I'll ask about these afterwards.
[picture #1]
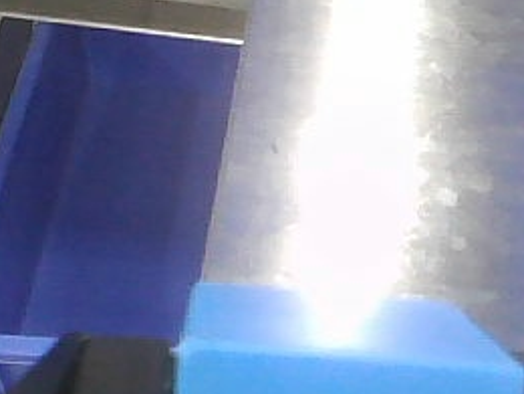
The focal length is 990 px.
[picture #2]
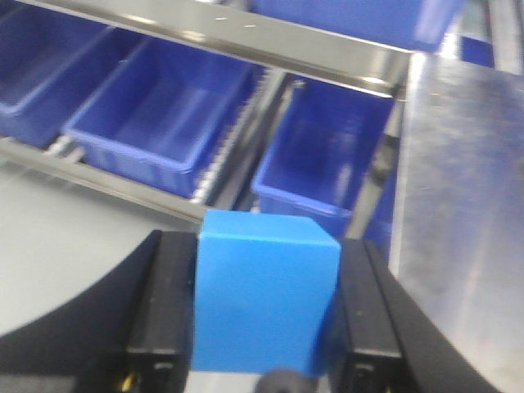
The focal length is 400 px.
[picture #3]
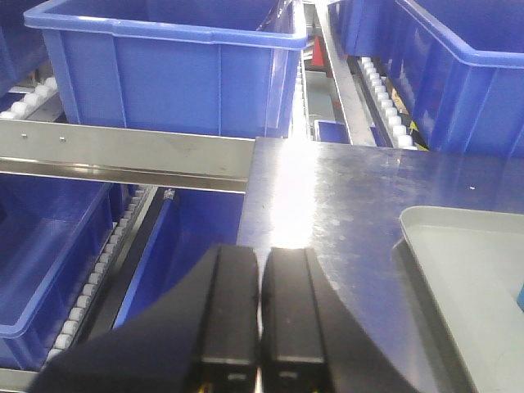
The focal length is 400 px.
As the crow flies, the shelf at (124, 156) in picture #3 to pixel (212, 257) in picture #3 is 525 mm.
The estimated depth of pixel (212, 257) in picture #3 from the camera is 111 mm.
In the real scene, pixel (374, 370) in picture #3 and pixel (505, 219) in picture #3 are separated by 367 mm, point to point.
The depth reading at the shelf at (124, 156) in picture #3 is 601 mm.
